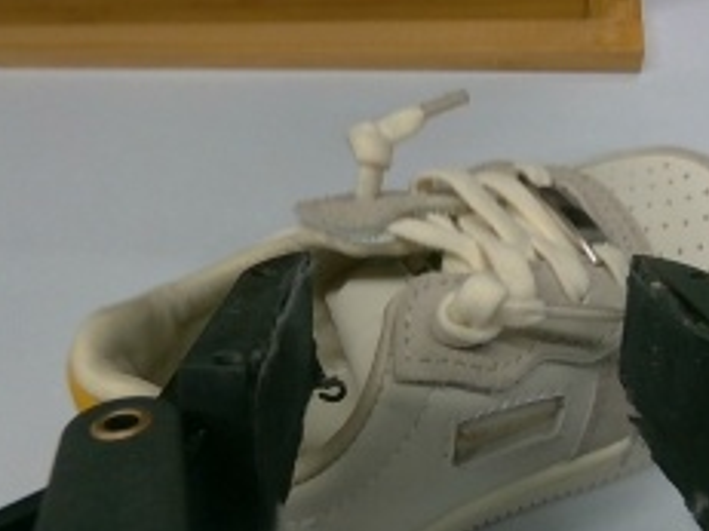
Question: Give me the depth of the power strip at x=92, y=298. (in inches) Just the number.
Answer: No power strip in view.

Question: In this photo, does the spot at pixel x=526, y=455 lie less than 10 in from the point the shot was taken from? Reply YES or NO.
Answer: YES.

Question: Please tell me the depth of the spot at pixel x=504, y=228 as seen from the camera. (in inches) Just the number.
Answer: 5.1

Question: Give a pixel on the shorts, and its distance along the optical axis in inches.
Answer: No shorts in this image.

Question: Locate the shoe with one point.
Answer: x=483, y=308

